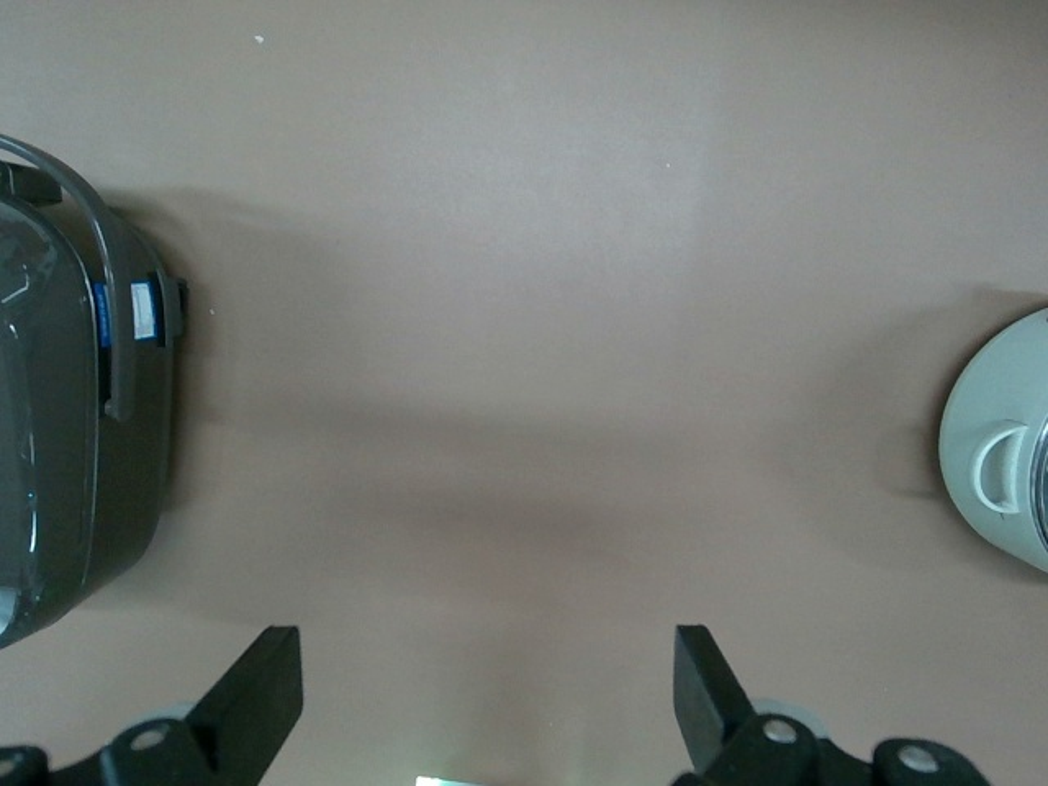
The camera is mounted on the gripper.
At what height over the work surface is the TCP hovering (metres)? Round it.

roughly 0.45 m

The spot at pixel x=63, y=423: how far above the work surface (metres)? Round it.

roughly 0.16 m

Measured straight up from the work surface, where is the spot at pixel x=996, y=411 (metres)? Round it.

roughly 0.09 m

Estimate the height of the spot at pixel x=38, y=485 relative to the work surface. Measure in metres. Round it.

roughly 0.17 m

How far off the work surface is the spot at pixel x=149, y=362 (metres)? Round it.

roughly 0.08 m

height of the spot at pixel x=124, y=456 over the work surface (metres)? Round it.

roughly 0.11 m

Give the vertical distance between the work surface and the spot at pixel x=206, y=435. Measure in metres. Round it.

roughly 0.00 m

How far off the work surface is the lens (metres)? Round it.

roughly 0.60 m

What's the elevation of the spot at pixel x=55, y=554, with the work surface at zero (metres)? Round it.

roughly 0.16 m

